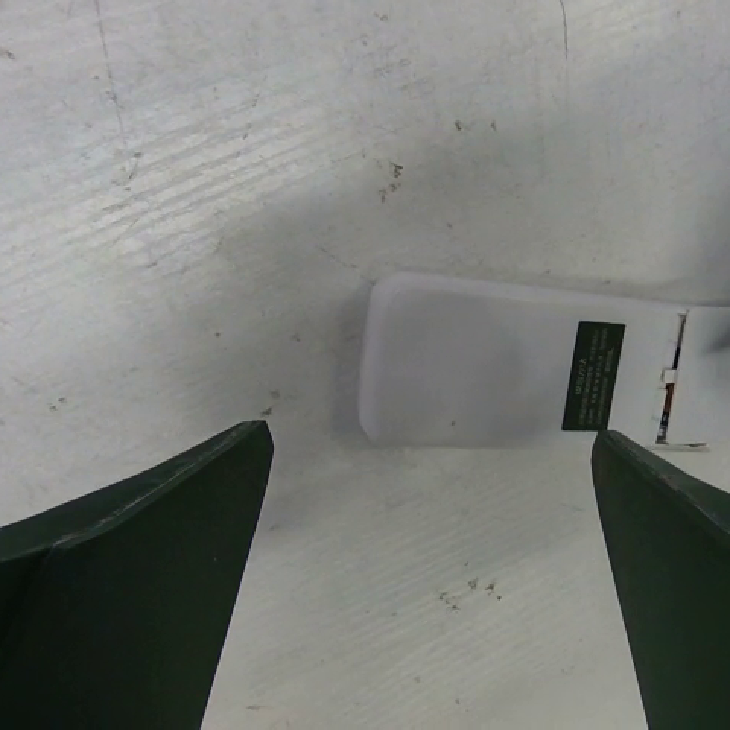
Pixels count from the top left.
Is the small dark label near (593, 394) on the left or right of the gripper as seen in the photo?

Right

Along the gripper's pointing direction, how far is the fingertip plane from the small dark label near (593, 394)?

About 38 millimeters

